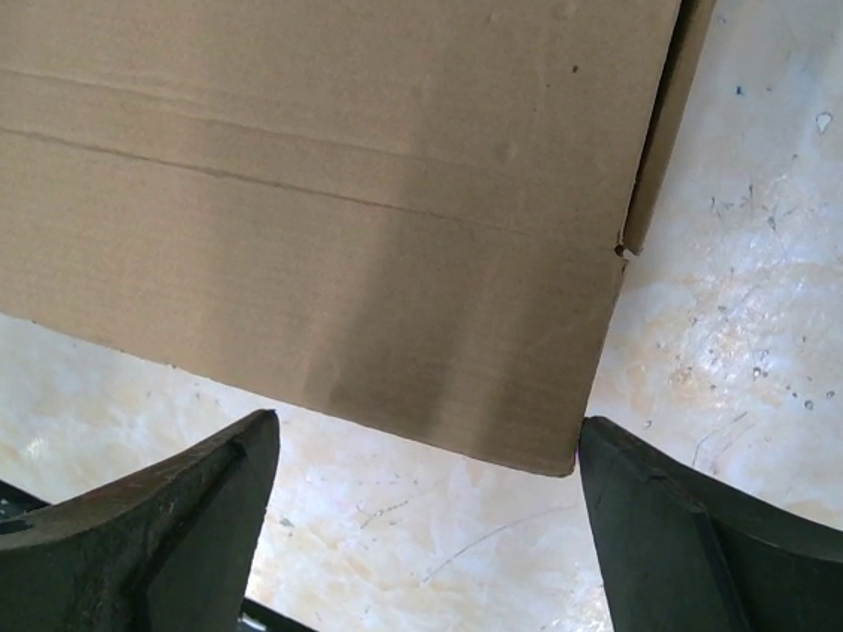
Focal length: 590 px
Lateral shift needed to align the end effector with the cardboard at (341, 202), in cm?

1.8 cm left

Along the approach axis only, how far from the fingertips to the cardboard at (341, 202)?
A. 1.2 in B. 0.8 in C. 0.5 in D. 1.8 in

A. 1.2 in

